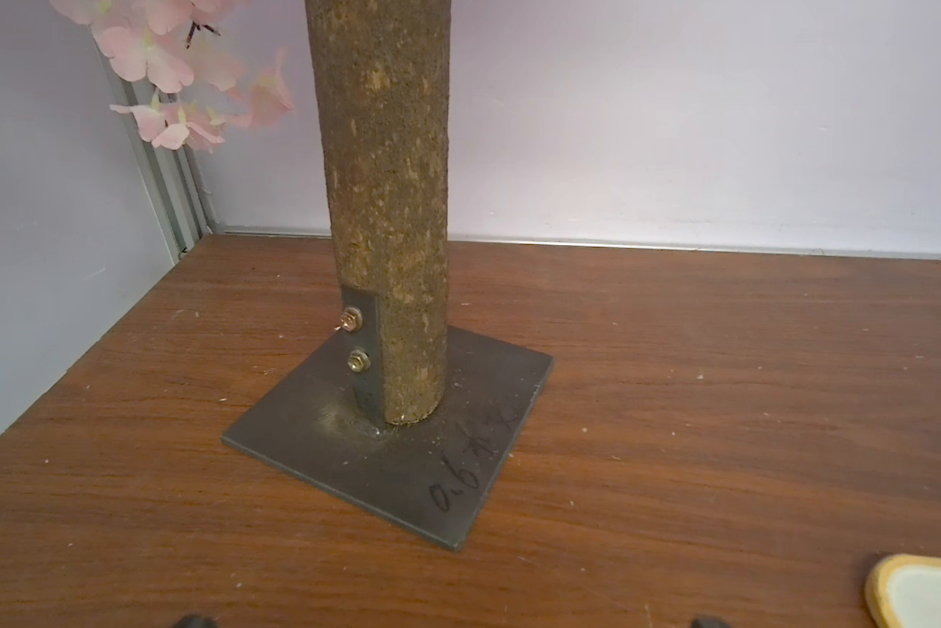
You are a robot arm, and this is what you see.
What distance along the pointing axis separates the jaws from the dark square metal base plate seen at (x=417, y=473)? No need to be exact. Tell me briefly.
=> 5 inches from the fingertips.
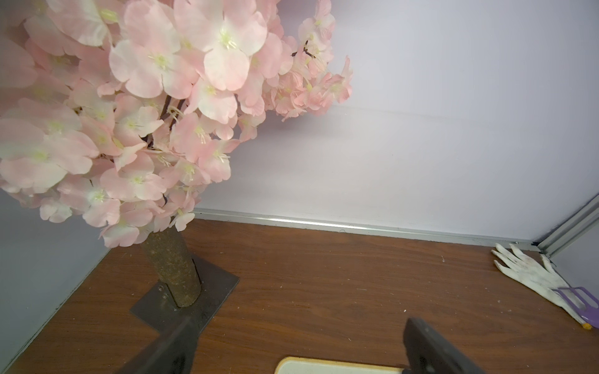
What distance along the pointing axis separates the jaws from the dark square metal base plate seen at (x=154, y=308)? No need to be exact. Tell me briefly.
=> 8 inches from the fingertips.
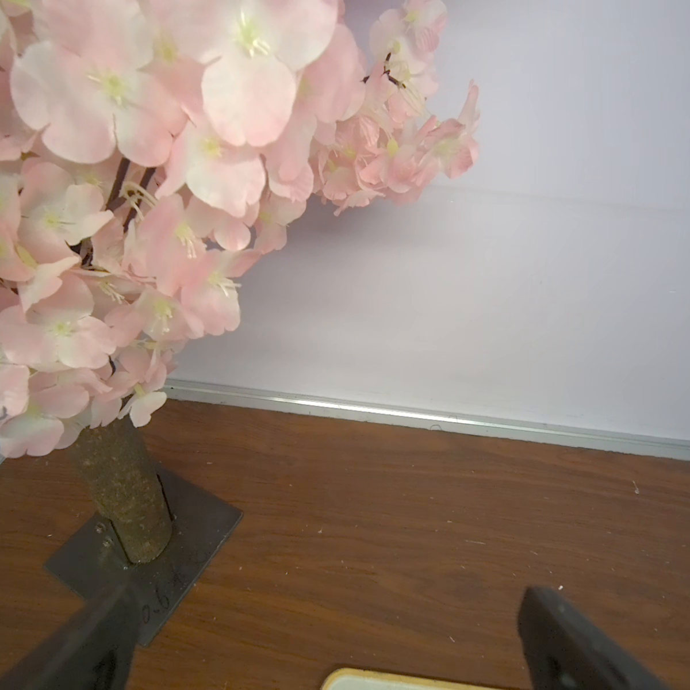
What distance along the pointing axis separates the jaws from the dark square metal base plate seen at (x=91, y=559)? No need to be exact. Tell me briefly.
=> 8 inches from the fingertips.
